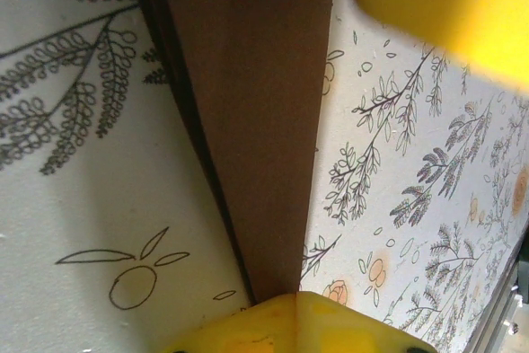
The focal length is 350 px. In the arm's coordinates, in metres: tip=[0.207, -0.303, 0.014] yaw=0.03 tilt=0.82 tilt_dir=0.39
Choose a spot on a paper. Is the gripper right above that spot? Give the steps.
Paper: pixel (261, 128)
Going straight down, the gripper lands at: (290, 307)
Offset right in the picture: about -0.011 m
Offset up in the picture: about 0.048 m
Picture right, in the arm's axes = (cos(yaw), sin(yaw)) = (cos(0.03), sin(0.03)) = (1.000, 0.030)
Picture up, in the arm's axes = (-sin(yaw), cos(yaw)) = (-0.030, 1.000)
Move = offset right * picture right + offset up * picture up = -0.011 * (1.000, 0.030) + 0.048 * (-0.030, 1.000) = (-0.012, 0.048) m
Target = tip + move = (0.207, -0.303) + (-0.012, 0.048) = (0.195, -0.255) m
Length of the move = sqrt((-0.012)^2 + 0.048^2) = 0.049 m
Lined up (within 0.02 m)? 0.049 >= 0.02, so no
